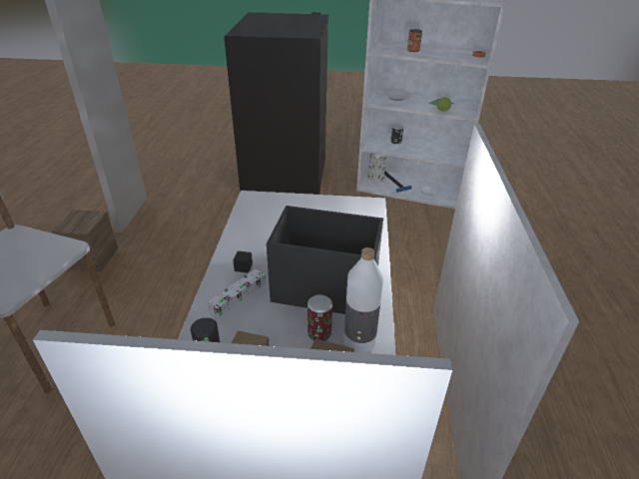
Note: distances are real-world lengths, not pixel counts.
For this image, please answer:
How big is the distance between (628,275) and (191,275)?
2322 mm

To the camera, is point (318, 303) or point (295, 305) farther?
point (295, 305)

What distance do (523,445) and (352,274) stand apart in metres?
1.111

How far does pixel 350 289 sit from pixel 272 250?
267mm

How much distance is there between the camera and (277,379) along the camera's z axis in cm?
70.3

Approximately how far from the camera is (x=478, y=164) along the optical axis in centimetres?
160.1

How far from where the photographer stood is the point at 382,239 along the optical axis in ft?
5.460

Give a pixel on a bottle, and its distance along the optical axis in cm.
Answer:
(363, 303), 113.8 cm

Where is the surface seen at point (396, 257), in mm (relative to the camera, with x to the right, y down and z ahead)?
(429, 102, 2585)

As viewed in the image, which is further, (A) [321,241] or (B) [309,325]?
(A) [321,241]

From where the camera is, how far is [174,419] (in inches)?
31.13

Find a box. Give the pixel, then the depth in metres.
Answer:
(237, 292), 1.372 metres

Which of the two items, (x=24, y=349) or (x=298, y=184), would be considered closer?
(x=24, y=349)

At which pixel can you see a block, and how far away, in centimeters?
[243, 261], 148.0 centimeters

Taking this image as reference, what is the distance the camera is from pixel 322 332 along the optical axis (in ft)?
4.099

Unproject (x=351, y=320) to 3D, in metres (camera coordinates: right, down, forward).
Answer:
(0.083, 0.208, 1.189)

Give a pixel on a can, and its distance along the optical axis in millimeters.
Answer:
[319, 317], 1214 millimeters

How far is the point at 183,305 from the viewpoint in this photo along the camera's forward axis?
7.428 feet

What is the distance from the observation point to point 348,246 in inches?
57.28

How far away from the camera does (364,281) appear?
110.7 cm

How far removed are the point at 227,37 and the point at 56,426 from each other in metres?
1.981
